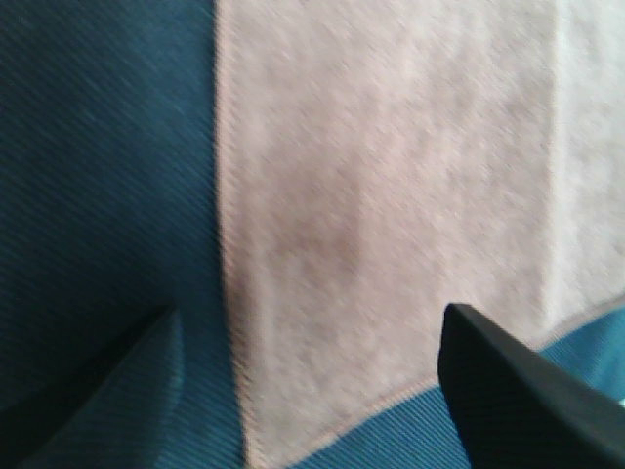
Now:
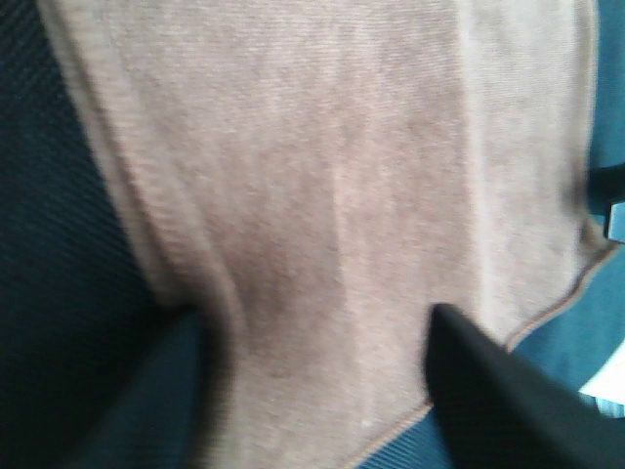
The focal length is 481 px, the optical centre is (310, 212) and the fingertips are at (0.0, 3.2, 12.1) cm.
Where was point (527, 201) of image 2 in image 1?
[599, 200]
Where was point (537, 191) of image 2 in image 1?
[608, 193]
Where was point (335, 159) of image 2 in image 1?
[446, 123]
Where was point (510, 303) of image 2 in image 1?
[575, 288]
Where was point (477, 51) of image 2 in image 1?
[570, 54]
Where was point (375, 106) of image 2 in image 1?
[483, 85]
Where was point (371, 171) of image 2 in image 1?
[473, 140]
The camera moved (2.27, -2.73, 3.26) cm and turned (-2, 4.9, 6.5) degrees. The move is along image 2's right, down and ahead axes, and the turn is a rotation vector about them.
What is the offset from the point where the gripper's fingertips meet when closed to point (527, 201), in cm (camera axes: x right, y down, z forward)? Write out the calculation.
Match in image 1: (599, 200)
Lens distortion: small
Without the rotation = (599, 200) rotated by (2, -4.9, -6.5) degrees = (542, 155)
Shift in y = 155 - 201 = -46 px
Pixels from centre = 155 - 212 = -57 px
Depth = (focal length · move down - pixels from centre · move ahead) / shift = (481 · (-2.73) - (-57) · 3.26) / (-46) = (-1313.13 - (-185.82)) / (-46) = -1127.31 / (-46) = 24.5 cm
Right of the camera = (x - centre x) · depth / focal length = (527 - 310) · 24.5 / 481 = 11.1 cm
Down from the camera = (y - centre y) · depth / focal length = (201 - 212) · 24.5 / 481 = -0.6 cm
From the fingertips = (right, down, depth) - fingertips = (11.1, -0.6, 24.5) - (0.0, 3.2, 12.1) = (11.1, -3.8, 12.4) cm
Between the fingers? no
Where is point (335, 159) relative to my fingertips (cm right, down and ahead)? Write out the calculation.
Match in image 1: (446, 123)
Lens distortion: small
Without the rotation = (446, 123) rotated by (2, -4.9, -6.5) degrees = (392, 95)
Shift in y = 95 - 159 = -64 px
Pixels from centre = 95 - 212 = -117 px
Depth = (focal length · move down - pixels from centre · move ahead) / shift = (481 · (-2.73) - (-117) · 3.26) / (-64) = (-1313.13 - (-381.42)) / (-64) = -931.71 / (-64) = 14.6 cm
Right of the camera = (x - centre x) · depth / focal length = (335 - 310) · 14.6 / 481 = 0.8 cm
Down from the camera = (y - centre y) · depth / focal length = (159 - 212) · 14.6 / 481 = -1.6 cm
From the fingertips = (right, down, depth) - fingertips = (0.8, -1.6, 14.6) - (0.0, 3.2, 12.1) = (0.8, -4.8, 2.5) cm
Between the fingers? no
